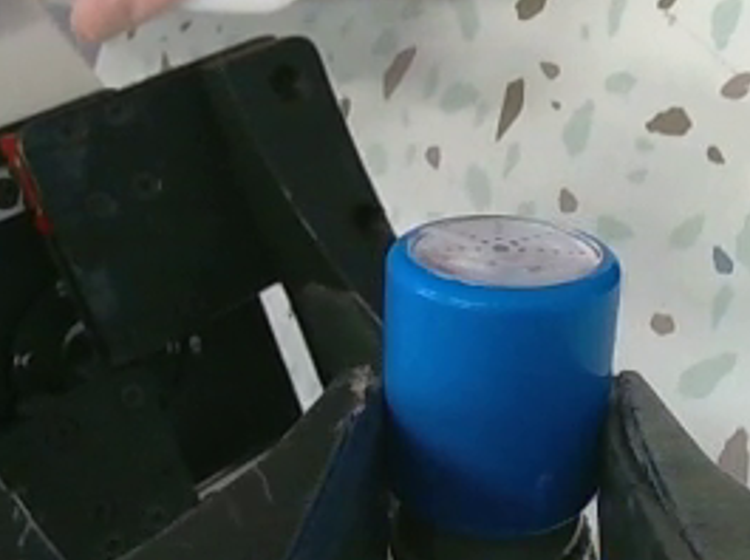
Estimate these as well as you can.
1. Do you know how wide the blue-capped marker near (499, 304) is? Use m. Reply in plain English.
Just about 0.026 m.
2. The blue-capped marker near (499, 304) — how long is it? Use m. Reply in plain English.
Approximately 0.038 m.
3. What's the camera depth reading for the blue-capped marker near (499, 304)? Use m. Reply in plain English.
Roughly 0.119 m from the viewpoint.
